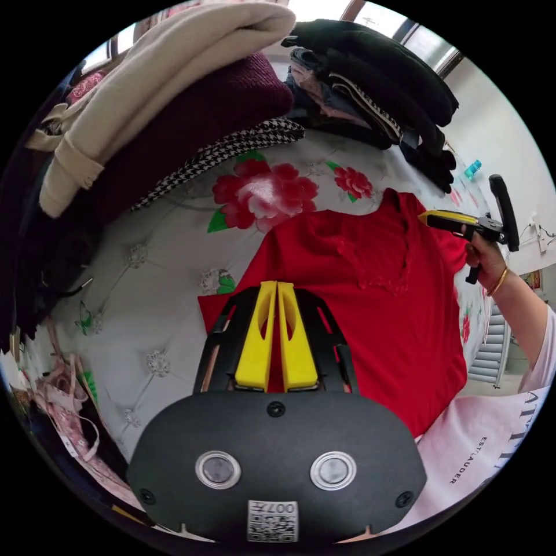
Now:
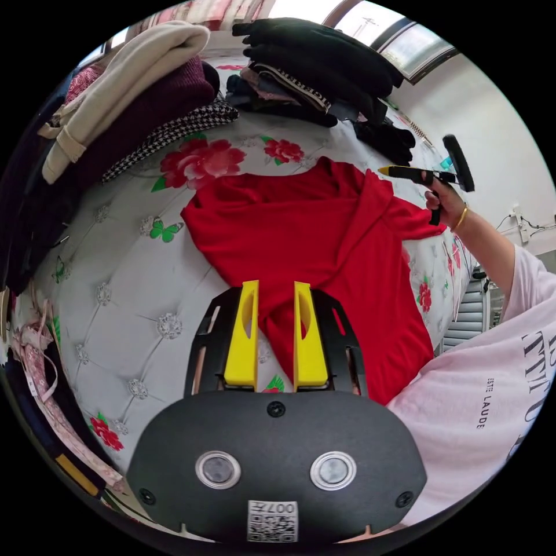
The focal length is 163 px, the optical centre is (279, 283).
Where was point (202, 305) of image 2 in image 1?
hidden
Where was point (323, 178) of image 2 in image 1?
[394, 216]
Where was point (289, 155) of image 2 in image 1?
[360, 188]
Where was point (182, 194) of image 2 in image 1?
[253, 239]
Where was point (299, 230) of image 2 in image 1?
[383, 285]
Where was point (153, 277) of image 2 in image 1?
hidden
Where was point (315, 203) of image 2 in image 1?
[393, 251]
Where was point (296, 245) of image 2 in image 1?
[381, 304]
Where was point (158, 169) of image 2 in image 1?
[212, 199]
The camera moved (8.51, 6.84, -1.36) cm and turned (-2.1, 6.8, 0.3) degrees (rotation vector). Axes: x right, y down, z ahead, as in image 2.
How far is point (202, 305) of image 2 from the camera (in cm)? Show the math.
Same point in image 1: hidden, so can't triangulate
Estimated depth ≈ 17.7 cm
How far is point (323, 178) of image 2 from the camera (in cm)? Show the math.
Same point in image 1: (394, 216)
Lens distortion: too large to triangulate
Estimated depth ≈ 24.4 cm
